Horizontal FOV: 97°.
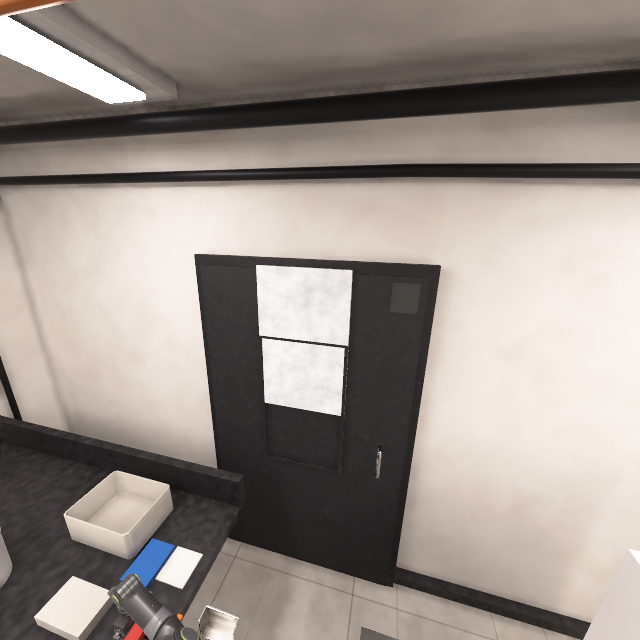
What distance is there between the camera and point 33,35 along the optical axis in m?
0.833

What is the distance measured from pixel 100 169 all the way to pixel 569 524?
3464mm

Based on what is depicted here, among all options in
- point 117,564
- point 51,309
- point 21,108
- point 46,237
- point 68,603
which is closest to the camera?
point 68,603

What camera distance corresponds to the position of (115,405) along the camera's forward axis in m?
2.290

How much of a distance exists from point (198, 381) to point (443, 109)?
6.682 ft

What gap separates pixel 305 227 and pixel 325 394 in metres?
0.942

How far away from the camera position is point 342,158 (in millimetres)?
1358

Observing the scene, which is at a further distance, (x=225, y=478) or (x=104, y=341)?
(x=104, y=341)

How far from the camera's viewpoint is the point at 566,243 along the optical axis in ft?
4.048

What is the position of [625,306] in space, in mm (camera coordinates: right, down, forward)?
(1358, -60, 1246)

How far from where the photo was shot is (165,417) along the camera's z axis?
7.164ft

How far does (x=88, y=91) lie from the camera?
1150 millimetres

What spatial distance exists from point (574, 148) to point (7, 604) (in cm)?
296.1

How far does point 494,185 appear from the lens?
48.77 inches

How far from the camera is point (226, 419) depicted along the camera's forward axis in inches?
74.91

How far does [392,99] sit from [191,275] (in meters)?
1.401

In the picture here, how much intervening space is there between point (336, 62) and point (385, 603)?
303.4cm

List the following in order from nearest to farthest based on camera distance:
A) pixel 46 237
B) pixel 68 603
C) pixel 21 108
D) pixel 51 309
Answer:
pixel 68 603 < pixel 21 108 < pixel 46 237 < pixel 51 309

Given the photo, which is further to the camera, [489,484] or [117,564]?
[489,484]

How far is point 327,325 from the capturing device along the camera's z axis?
1.502 m

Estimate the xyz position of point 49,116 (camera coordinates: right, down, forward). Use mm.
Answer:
(-1617, -1217, 1675)

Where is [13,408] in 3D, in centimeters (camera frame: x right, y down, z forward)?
(-231.3, 66.8, 211.4)

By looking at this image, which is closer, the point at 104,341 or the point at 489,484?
the point at 489,484
